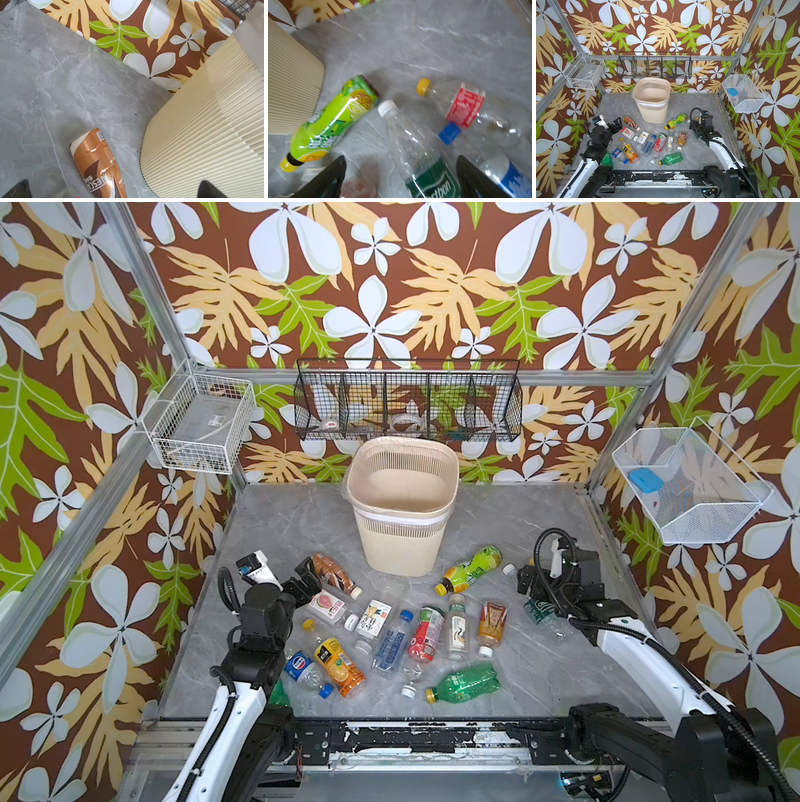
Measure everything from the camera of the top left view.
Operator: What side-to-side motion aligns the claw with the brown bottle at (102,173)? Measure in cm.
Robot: 1.5 cm left, approximately.
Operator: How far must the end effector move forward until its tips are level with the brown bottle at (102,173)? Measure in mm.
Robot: 112 mm forward.
